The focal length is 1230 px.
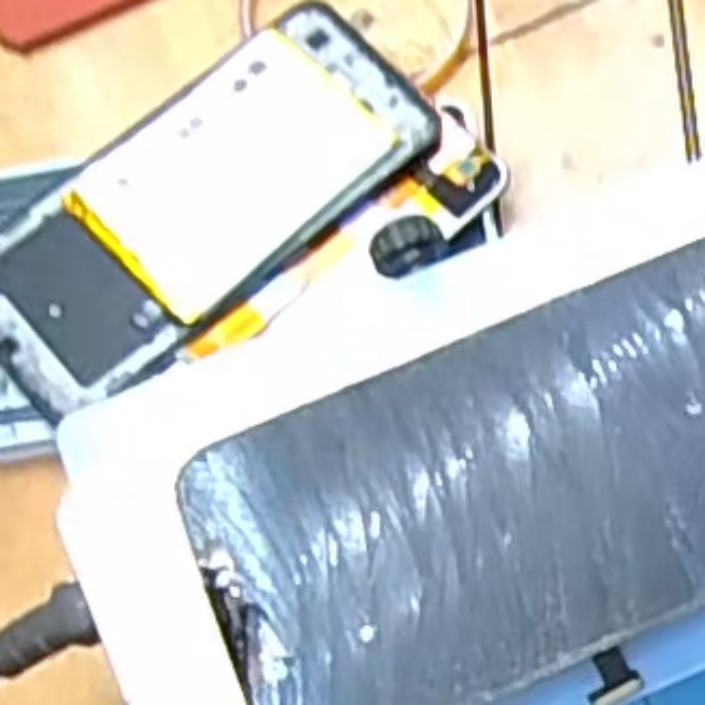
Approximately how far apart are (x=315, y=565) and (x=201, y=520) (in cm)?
2.6

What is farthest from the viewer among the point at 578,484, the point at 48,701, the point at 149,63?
the point at 149,63

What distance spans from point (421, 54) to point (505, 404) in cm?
23.1

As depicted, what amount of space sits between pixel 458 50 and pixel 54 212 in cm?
15.2

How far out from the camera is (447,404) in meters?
0.269

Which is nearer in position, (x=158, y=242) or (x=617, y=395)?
(x=617, y=395)

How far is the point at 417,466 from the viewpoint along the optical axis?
26.4 cm

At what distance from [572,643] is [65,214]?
253mm

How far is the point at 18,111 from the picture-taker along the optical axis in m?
0.477

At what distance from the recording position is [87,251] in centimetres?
42.5

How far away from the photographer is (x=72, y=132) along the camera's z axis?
0.477 meters

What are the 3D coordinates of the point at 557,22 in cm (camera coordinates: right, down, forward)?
(7.6, -12.0, 46.3)

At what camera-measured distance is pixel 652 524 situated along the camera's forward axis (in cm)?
24.9

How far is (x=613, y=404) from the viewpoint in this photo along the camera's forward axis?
262 millimetres

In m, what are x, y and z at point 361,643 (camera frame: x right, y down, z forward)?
(0.002, 0.059, 0.249)

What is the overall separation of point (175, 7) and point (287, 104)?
7.6 centimetres

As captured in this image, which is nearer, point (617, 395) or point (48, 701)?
point (617, 395)

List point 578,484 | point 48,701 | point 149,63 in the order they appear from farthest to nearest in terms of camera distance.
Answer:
point 149,63 → point 48,701 → point 578,484

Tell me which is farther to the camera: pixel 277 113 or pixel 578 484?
pixel 277 113

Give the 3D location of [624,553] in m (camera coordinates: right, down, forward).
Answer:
(0.056, 0.041, 0.248)

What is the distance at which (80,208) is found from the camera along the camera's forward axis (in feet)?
1.406

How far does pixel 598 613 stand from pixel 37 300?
0.242 metres

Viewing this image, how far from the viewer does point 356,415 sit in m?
0.272
